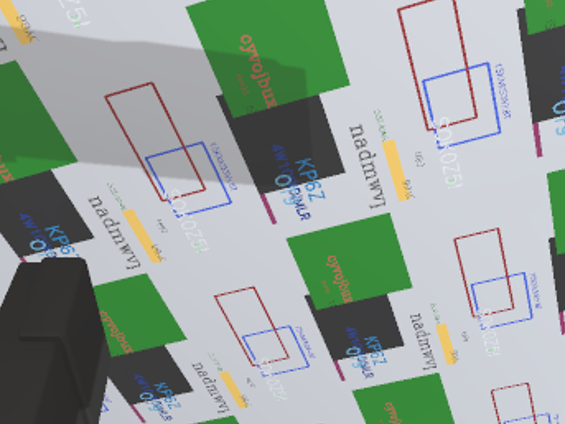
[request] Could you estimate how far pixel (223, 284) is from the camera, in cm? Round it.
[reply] 17 cm
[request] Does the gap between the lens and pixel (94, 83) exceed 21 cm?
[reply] No
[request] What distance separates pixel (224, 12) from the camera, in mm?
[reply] 128 mm
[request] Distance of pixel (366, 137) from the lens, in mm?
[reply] 144 mm
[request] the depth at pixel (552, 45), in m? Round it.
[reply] 0.13 m
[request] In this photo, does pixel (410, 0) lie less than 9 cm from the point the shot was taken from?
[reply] No
